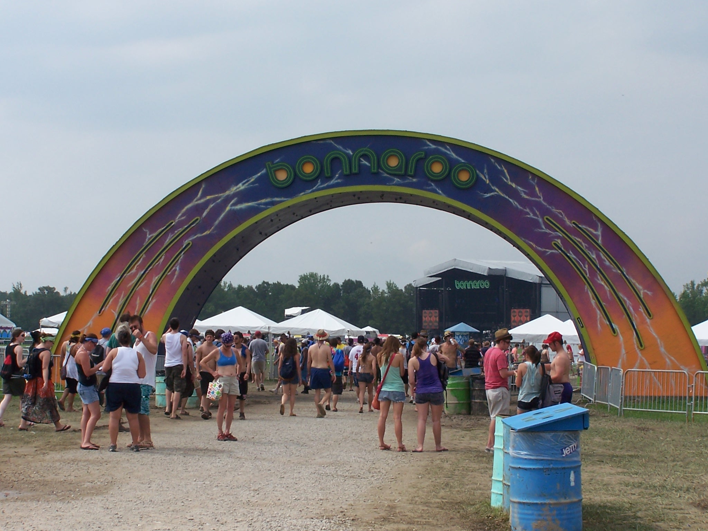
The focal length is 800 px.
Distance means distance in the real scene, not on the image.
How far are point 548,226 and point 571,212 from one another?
649mm

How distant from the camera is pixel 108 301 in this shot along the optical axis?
68.0ft

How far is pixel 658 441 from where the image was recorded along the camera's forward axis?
12359mm

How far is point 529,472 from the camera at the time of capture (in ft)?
20.7

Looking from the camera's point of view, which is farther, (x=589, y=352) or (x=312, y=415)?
(x=589, y=352)

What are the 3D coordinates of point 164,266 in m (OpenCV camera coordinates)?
(-4.89, 0.02, 20.71)

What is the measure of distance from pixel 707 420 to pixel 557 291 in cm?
531

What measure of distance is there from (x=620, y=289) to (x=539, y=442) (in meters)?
13.8

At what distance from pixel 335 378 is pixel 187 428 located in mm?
4989

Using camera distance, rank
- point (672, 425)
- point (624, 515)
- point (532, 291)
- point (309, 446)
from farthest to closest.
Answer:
point (532, 291) > point (672, 425) > point (309, 446) > point (624, 515)

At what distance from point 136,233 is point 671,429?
13590 mm

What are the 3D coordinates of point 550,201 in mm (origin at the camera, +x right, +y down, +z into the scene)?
(4822, -1563, 19639)

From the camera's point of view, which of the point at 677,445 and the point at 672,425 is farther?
the point at 672,425

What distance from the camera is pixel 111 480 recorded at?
8.54 metres

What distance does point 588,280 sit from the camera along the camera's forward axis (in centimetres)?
1941

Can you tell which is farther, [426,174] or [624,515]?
[426,174]

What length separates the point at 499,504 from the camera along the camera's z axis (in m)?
7.26

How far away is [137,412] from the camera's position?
10.6 m

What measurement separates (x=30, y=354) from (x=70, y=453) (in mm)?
3013

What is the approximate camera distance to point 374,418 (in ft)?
50.9

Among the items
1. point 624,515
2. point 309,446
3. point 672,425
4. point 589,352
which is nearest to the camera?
point 624,515

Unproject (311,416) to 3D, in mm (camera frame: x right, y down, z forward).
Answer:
(-829, 2953, 15725)

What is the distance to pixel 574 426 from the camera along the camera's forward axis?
6.41m
